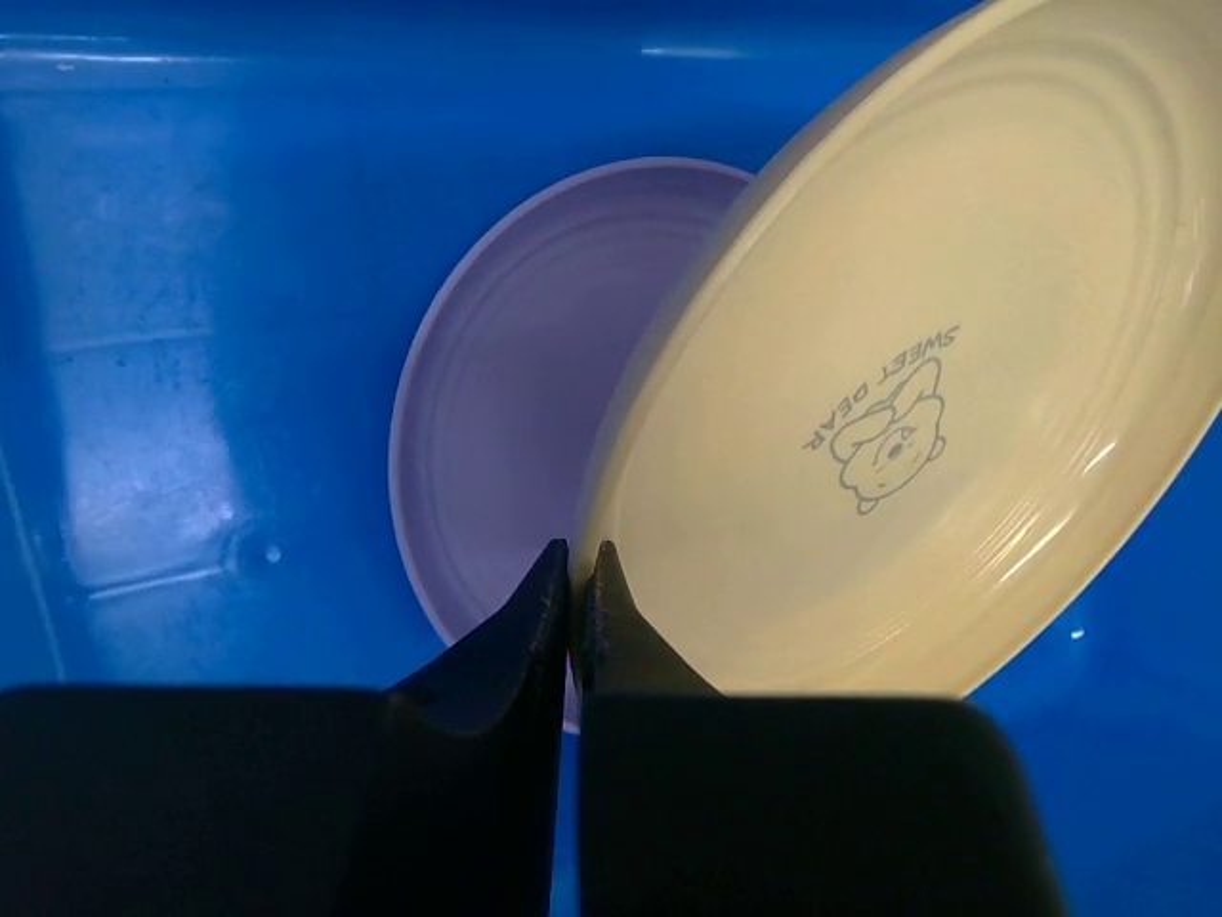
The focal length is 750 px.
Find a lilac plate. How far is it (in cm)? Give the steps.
Location: (520, 354)
Edges: (417, 594), (629, 161)
Span in pixels = sqrt((629 - 417)**2 + (594 - 161)**2) = 482 px
Actual span ~ 14.8 cm
Depth = focal length * actual span / span in pixels = 750 * 14.8 / 482 = 23.0 cm
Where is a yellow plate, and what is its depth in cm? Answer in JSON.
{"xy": [930, 377], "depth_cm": 17.0}
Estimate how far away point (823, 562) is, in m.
0.193
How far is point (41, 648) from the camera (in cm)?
20.7
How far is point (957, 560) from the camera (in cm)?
21.4
